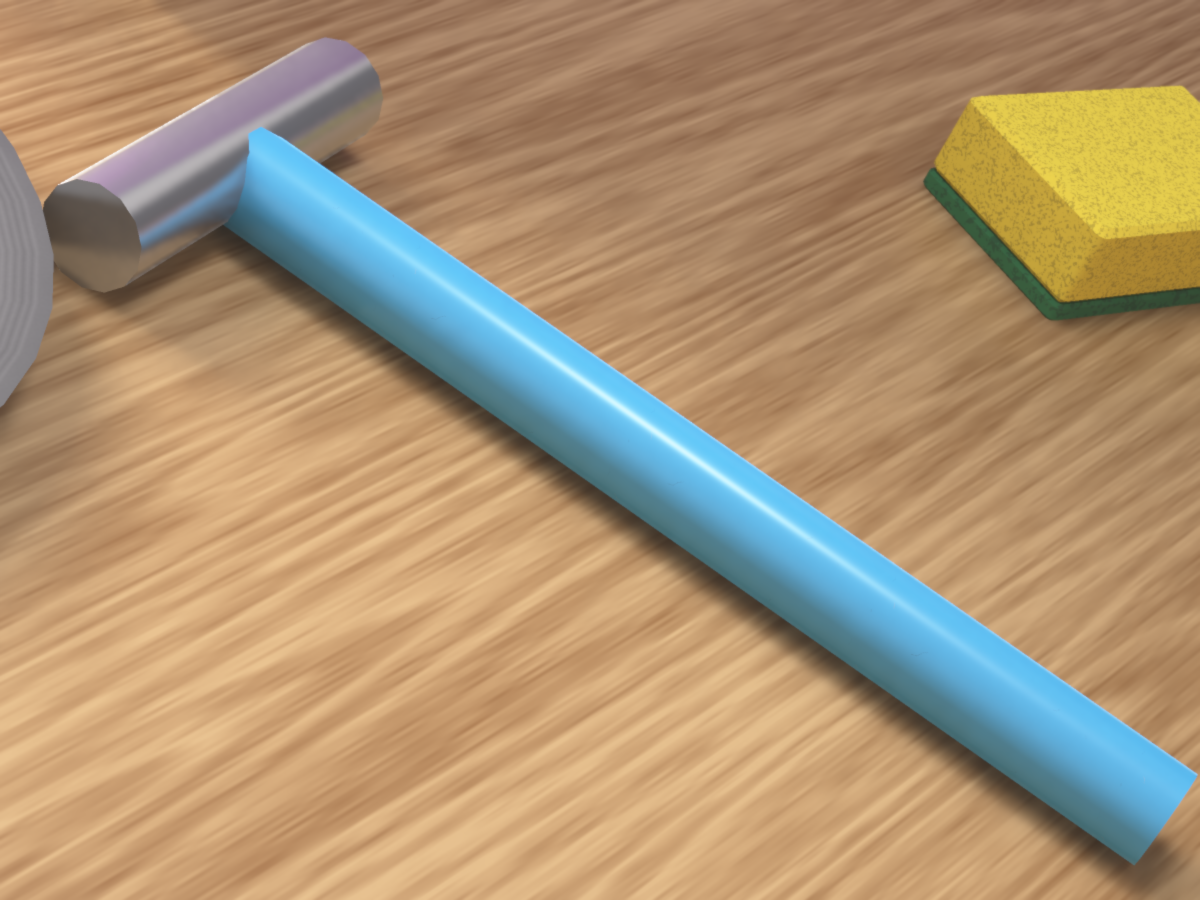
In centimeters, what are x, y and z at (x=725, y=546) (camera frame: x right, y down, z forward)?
(2.8, 2.2, 76.6)

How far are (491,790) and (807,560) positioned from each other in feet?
0.353

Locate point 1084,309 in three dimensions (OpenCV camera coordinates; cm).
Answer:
(13.5, -3.9, 93.8)

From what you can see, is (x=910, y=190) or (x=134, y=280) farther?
(x=910, y=190)

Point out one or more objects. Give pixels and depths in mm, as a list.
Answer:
- hammer [592,422]: 771 mm

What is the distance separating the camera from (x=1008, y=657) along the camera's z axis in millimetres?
757

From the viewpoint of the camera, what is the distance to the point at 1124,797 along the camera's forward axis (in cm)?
74.6

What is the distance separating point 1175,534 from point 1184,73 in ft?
0.859

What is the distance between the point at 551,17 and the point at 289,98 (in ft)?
0.511

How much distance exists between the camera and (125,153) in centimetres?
76.7

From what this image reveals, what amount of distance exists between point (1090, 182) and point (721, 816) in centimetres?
28.7

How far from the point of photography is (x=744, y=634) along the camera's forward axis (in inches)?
30.21

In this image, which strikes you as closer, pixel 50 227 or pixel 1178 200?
pixel 50 227

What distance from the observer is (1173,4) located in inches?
44.44

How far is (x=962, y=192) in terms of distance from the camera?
3.117ft

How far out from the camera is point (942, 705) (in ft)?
2.482

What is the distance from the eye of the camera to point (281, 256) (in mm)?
790
